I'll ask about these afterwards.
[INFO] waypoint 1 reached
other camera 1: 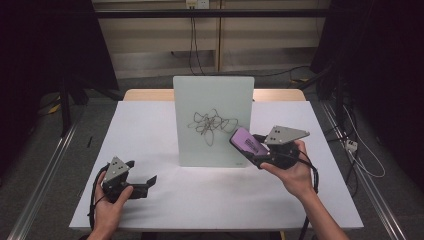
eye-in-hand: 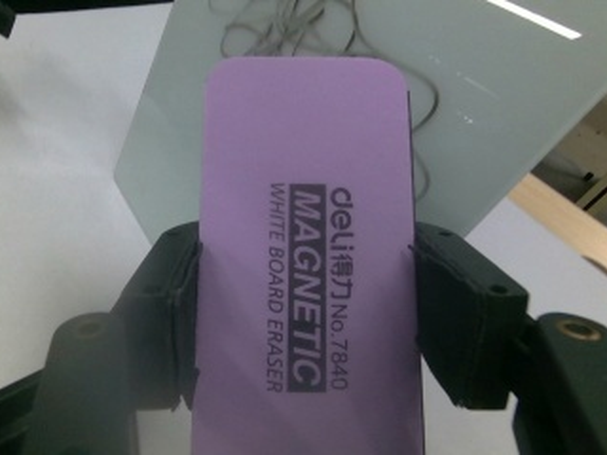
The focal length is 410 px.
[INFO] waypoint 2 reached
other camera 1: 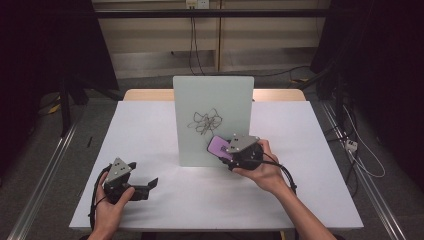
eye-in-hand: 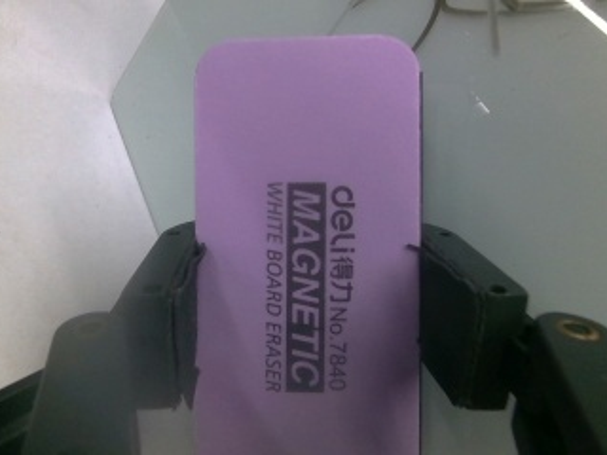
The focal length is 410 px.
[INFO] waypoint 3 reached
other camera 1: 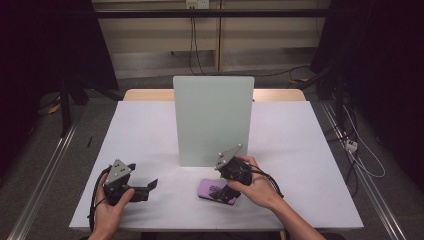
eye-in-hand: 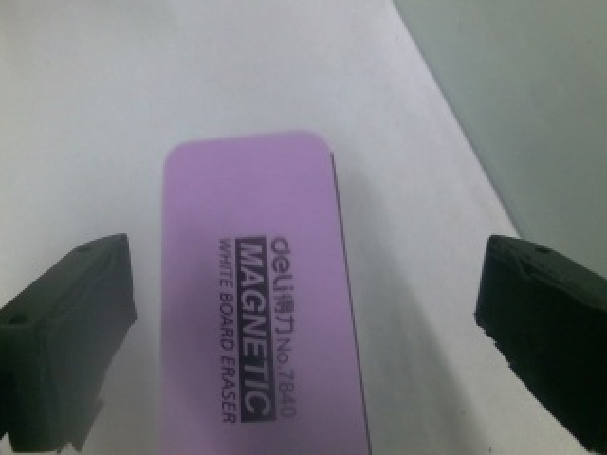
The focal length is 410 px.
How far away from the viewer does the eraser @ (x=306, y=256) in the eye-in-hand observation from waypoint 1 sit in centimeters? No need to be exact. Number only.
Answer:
9
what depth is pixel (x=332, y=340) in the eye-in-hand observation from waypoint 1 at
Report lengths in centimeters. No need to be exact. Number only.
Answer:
9
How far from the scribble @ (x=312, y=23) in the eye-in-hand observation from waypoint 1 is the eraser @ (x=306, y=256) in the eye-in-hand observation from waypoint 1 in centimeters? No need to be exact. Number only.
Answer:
13
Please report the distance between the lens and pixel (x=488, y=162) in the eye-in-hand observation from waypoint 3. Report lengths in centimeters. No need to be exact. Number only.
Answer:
15
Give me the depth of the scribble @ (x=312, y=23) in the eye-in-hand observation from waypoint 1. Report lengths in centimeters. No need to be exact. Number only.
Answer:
18
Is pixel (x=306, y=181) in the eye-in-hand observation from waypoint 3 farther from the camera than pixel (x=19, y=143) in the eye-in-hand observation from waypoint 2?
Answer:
No.
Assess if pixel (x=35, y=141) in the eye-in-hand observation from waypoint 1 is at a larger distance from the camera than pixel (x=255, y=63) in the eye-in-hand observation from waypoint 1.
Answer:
Yes.
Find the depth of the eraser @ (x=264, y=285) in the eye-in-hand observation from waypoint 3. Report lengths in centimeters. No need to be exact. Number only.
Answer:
11
